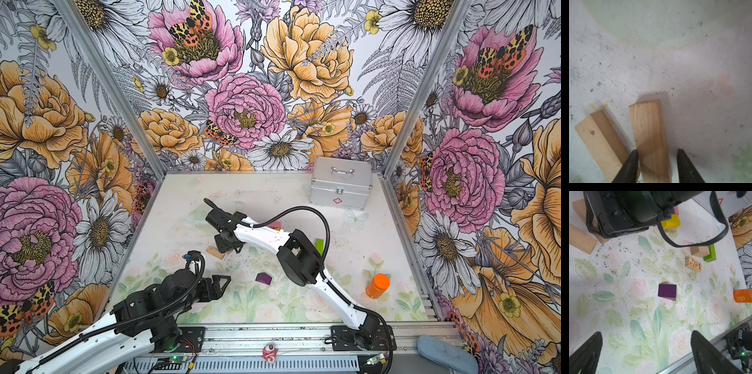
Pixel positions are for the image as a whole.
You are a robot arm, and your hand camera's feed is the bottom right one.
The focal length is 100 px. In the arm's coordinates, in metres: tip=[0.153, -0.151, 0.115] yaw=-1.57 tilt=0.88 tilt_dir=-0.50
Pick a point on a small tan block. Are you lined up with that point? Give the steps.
Small tan block: pixel (698, 251)
Where the gripper would land if lowered straight down: (615, 325)
Offset right in the image ~ 0.236 m
Offset up in the image ~ 0.189 m
Image right, in the arm's axes = (cos(yaw), sin(yaw)) = (cos(-1.57), sin(-1.57)) = (0.001, -1.000)
Image up, in the arm's axes = (-sin(yaw), cos(yaw)) = (1.000, 0.001)
Move = offset right * image right + offset up * image up = 0.236 * (0.001, -1.000) + 0.189 * (1.000, 0.001) = (0.189, -0.236) m
Goal = tip + move = (0.153, -0.151) + (0.189, -0.236) = (0.342, -0.387) m
Distance to move = sqrt(0.189**2 + (-0.236)**2) = 0.302 m
Lined up (within 0.02 m)? 0.302 >= 0.02, so no
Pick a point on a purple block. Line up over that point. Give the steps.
Purple block: pixel (667, 292)
Where the gripper would land if lowered straight down: (615, 325)
Offset right in the image ~ 0.109 m
Offset up in the image ~ 0.060 m
Image right, in the arm's axes = (cos(yaw), sin(yaw)) = (cos(-1.57), sin(-1.57)) = (0.001, -1.000)
Image up, in the arm's axes = (-sin(yaw), cos(yaw)) = (1.000, 0.001)
Move = offset right * image right + offset up * image up = 0.109 * (0.001, -1.000) + 0.060 * (1.000, 0.001) = (0.060, -0.109) m
Goal = tip + move = (0.153, -0.151) + (0.060, -0.109) = (0.213, -0.260) m
Distance to move = sqrt(0.060**2 + (-0.109)**2) = 0.124 m
Lined up already (within 0.02 m)? 0.124 >= 0.02, so no
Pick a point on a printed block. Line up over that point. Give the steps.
Printed block: pixel (693, 264)
Where the gripper would land if lowered straight down: (615, 325)
Offset right in the image ~ 0.218 m
Offset up in the image ~ 0.148 m
Image right, in the arm's axes = (cos(yaw), sin(yaw)) = (cos(-1.57), sin(-1.57)) = (0.001, -1.000)
Image up, in the arm's axes = (-sin(yaw), cos(yaw)) = (1.000, 0.001)
Move = offset right * image right + offset up * image up = 0.218 * (0.001, -1.000) + 0.148 * (1.000, 0.001) = (0.148, -0.218) m
Goal = tip + move = (0.153, -0.151) + (0.148, -0.218) = (0.301, -0.369) m
Distance to move = sqrt(0.148**2 + (-0.218)**2) = 0.263 m
Lined up already (within 0.02 m)? 0.263 >= 0.02, so no
